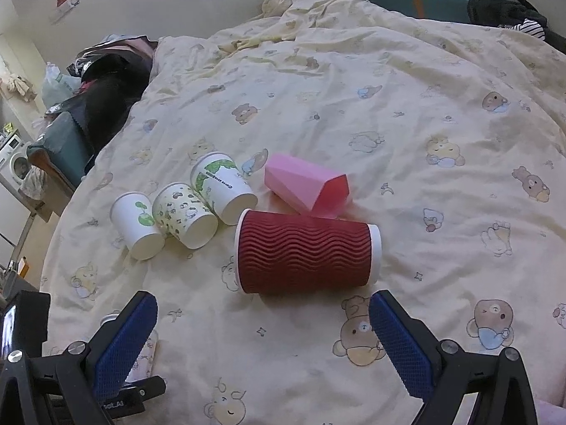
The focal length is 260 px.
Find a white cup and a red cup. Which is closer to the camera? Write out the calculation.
White cup: at (215, 176), depth: about 31.9 cm
Red cup: at (283, 254), depth: about 22.0 cm
Depths: 22.0 < 31.9
Closer: red cup
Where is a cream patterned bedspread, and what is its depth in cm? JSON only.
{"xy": [443, 123], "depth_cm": 31.9}
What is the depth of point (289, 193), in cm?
29.9
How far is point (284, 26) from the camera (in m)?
0.885
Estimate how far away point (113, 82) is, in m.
0.826
